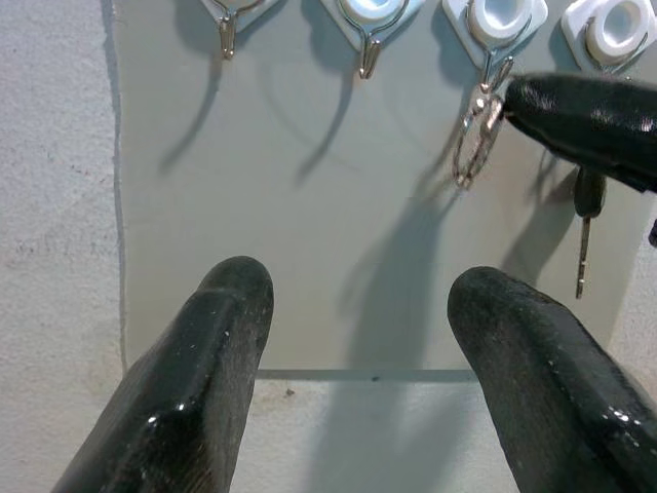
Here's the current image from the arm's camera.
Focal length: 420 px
what depth is the spot at 22,448 at 0.255 metres
By what amount is the spot at 463,472 deeper than the spot at 40,380? 0.067 metres
Would you say the spot at 84,390 lies more than 0.38 metres from where the camera is? (Y/N) N
What is the distance between the camera and the spot at 361,169? 0.224 metres
Checking: how far is the spot at 529,49 from my camera right now? 0.215 metres
